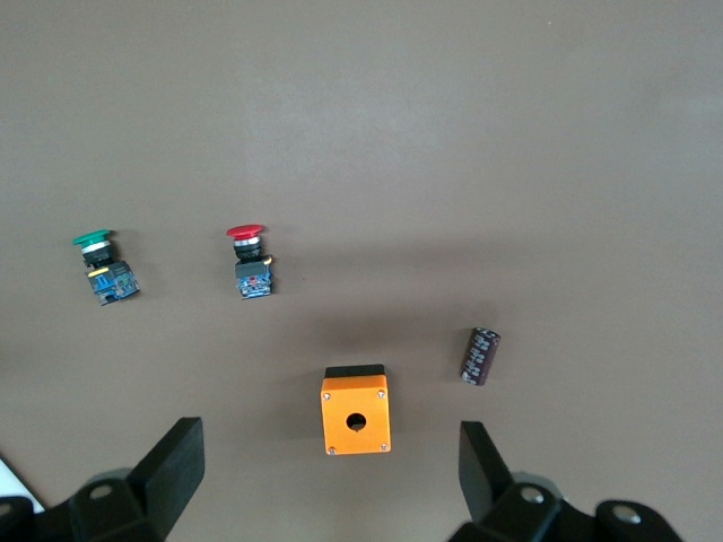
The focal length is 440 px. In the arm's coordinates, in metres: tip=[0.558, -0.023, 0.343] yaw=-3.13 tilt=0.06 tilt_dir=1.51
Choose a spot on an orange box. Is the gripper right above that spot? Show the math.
Orange box: pixel (355, 392)
Going straight down, the gripper lands at: (353, 273)
Gap right in the image ≈ 0.001 m
Gap up in the image ≈ -0.120 m
Image right, in the arm's axes = (cos(yaw), sin(yaw)) = (cos(-3.13), sin(-3.13)) = (-1.000, -0.012)
Image up, in the arm's axes = (-sin(yaw), cos(yaw)) = (0.012, -1.000)
Move = gap right · image right + gap up · image up = 0.001 · (-1.000, -0.012) + (-0.120) · (0.012, -1.000) = (-0.002, 0.120) m
Goal = tip + move = (0.558, -0.023) + (-0.002, 0.120) = (0.556, 0.097) m
Length of the move = √((-0.002)² + 0.120²) = 0.120 m
Lined up (within 0.02 m)? 0.120 ≥ 0.02, so no
